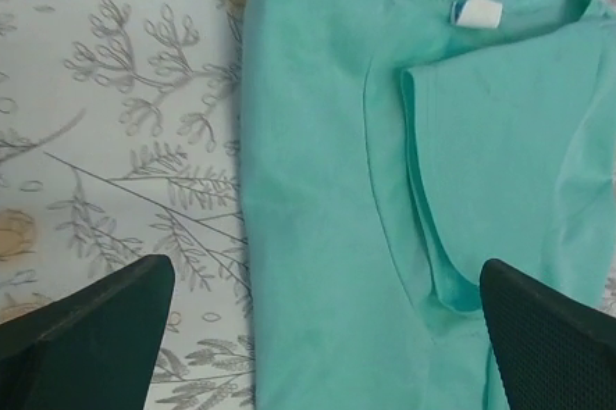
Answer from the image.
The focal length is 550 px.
Euclidean distance to the mint shirt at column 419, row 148 from fingertips = 13.9cm
